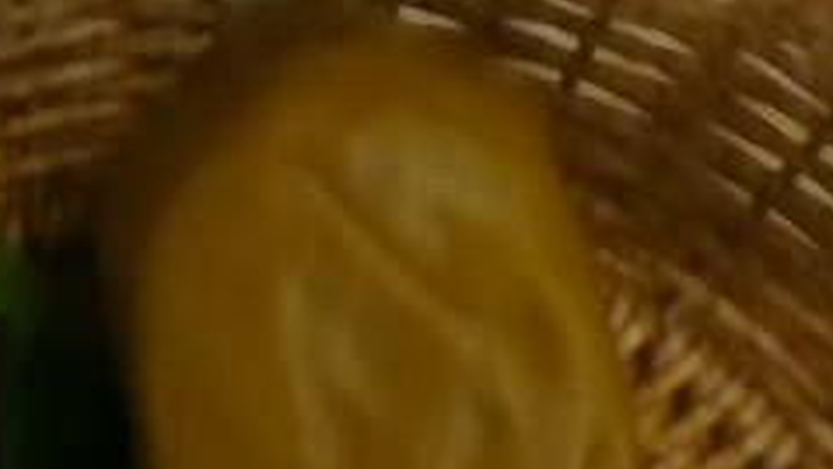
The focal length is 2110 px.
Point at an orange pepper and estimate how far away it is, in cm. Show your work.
Location: (404, 369)
Opposite edges: (134, 411), (617, 353)
Size in the image = √((617 − 134)² + (411 − 353)²) = 486 px
True size ≈ 4.5 cm
Depth = focal length × true size / size in the image = 2110 × 4.5 / 486 = 19.5 cm
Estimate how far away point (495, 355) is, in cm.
18.8
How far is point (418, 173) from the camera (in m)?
0.194
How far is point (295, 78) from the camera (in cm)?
20.3
